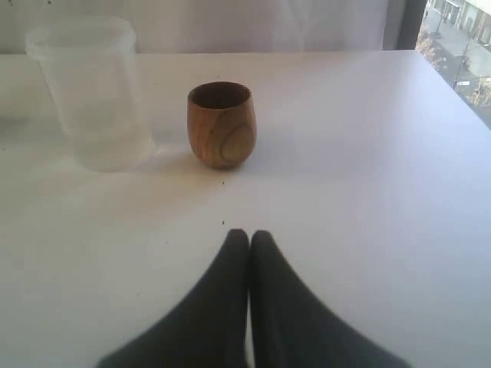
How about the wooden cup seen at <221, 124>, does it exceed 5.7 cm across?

Yes

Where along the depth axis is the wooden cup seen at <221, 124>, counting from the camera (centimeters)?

41 cm

